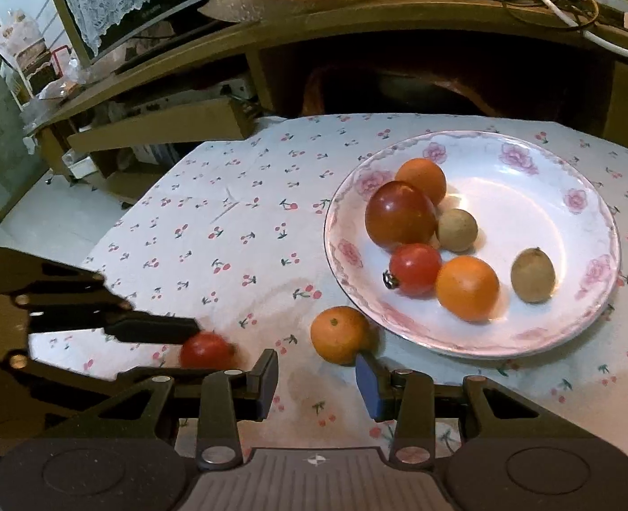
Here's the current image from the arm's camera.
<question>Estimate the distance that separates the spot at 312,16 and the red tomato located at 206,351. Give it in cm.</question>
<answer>31.2</answer>
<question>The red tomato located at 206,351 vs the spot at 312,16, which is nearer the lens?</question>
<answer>red tomato located at 206,351</answer>
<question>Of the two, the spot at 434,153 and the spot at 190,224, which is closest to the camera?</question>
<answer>spot at 434,153</answer>
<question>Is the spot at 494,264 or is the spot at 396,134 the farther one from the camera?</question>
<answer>spot at 396,134</answer>
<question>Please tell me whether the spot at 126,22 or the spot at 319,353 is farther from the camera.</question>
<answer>spot at 126,22</answer>
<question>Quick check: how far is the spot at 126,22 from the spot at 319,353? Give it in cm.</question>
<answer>89.4</answer>
